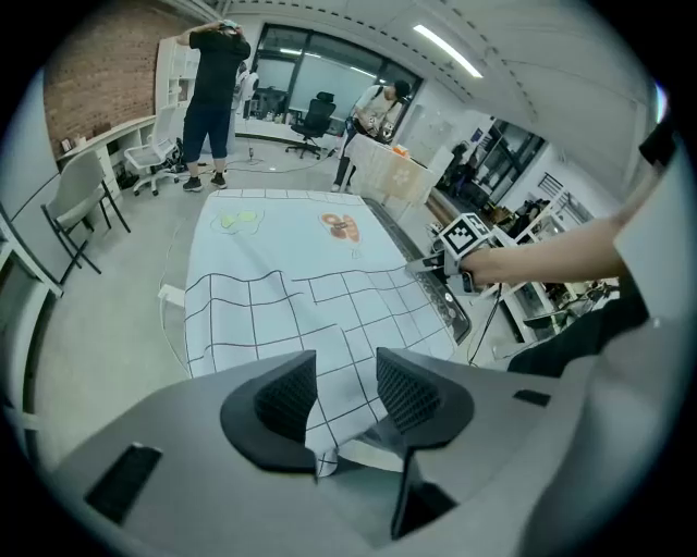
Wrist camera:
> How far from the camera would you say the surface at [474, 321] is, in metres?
Maybe 1.503 m.
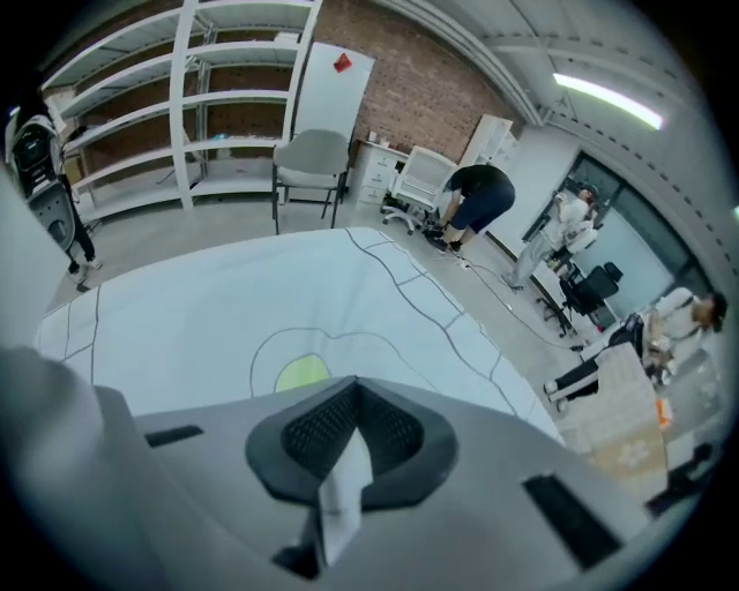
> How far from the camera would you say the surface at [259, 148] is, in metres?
Maybe 1.451 m.
